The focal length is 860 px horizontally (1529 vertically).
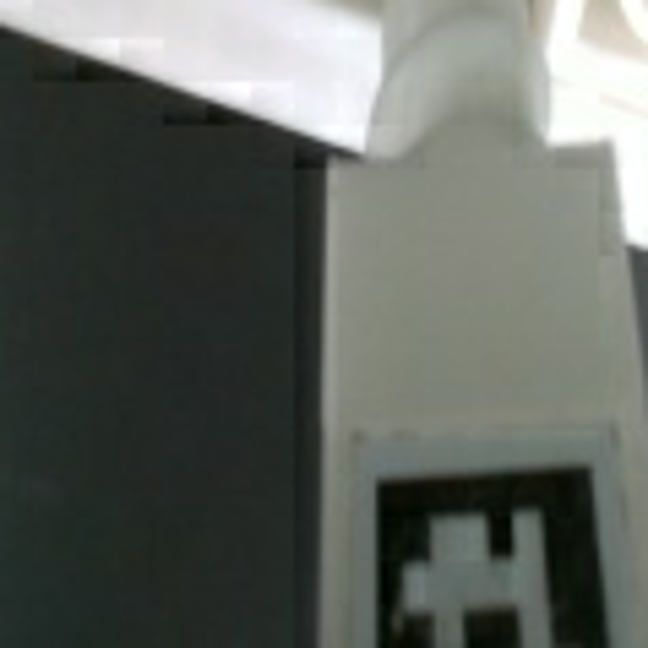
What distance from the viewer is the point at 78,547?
0.30 m

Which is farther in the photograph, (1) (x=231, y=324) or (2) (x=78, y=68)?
(1) (x=231, y=324)

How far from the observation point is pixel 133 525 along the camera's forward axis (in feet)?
0.97

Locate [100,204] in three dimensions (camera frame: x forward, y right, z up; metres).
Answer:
(0.252, -0.062, 0.019)

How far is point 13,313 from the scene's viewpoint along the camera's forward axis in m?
0.27

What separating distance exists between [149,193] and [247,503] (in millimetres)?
71

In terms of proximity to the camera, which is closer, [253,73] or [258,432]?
[253,73]

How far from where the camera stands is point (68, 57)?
236 millimetres

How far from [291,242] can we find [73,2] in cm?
7.6

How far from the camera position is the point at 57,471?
29.0 cm

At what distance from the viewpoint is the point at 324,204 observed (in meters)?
0.25

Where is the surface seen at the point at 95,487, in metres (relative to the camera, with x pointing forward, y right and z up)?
(0.291, -0.073, -0.030)

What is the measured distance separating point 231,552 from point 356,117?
0.13m

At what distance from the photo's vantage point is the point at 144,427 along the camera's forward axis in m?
0.28

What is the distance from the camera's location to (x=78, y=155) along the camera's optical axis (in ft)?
0.81

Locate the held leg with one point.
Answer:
(471, 345)

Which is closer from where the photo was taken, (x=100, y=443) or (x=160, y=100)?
(x=160, y=100)

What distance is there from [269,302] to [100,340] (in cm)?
5.1
